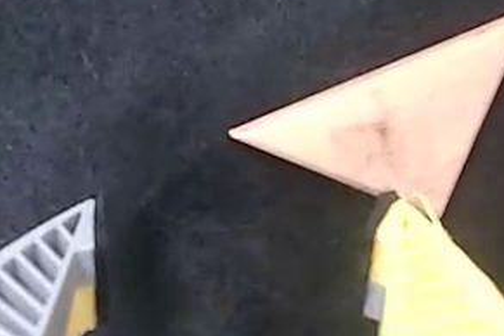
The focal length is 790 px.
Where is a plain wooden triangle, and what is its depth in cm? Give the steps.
Position in the image: (390, 125)
Edge pixels: (376, 68), (437, 215)
Span in the image = sqrt((437 - 376)^2 + (215 - 68)^2) = 159 px
Real span ≈ 2.5 cm
Distance = focal length * real span / span in the image = 790 * 2.5 / 159 = 12.4 cm
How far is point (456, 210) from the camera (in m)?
0.126
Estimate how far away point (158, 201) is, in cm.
12.8
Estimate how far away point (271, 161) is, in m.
0.127
